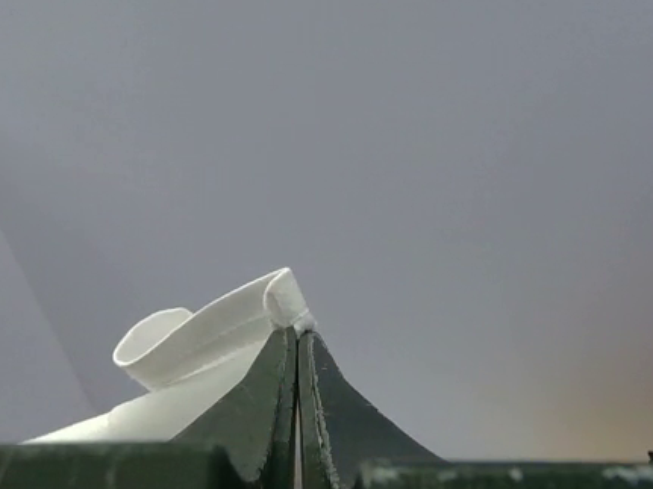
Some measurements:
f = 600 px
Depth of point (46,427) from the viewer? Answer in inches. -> About 41.5 inches
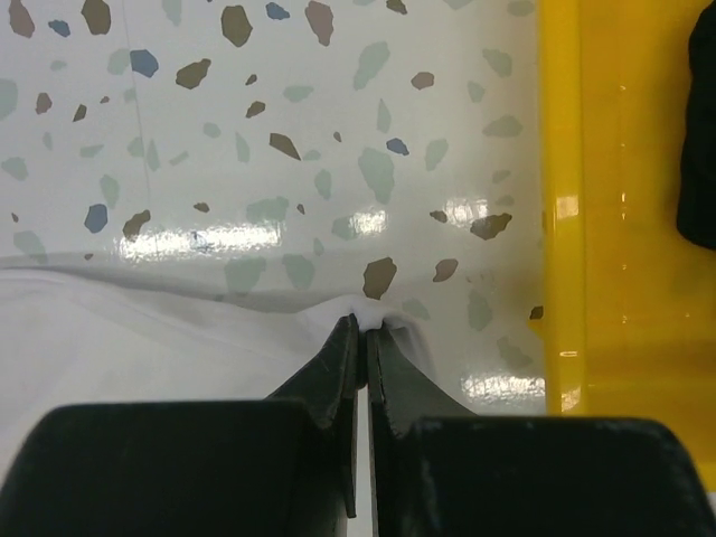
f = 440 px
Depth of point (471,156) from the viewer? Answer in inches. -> About 8.0 inches
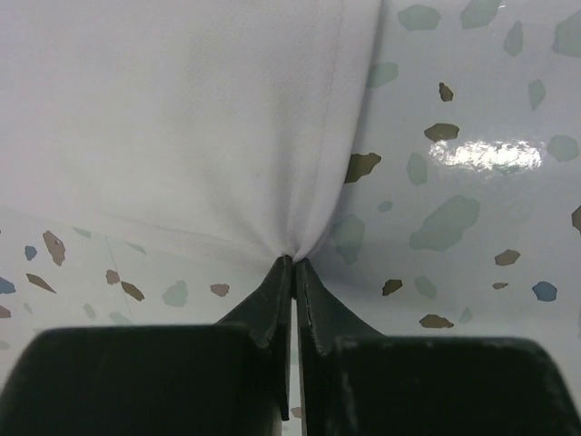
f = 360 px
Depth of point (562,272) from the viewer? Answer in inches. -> About 5.0 inches
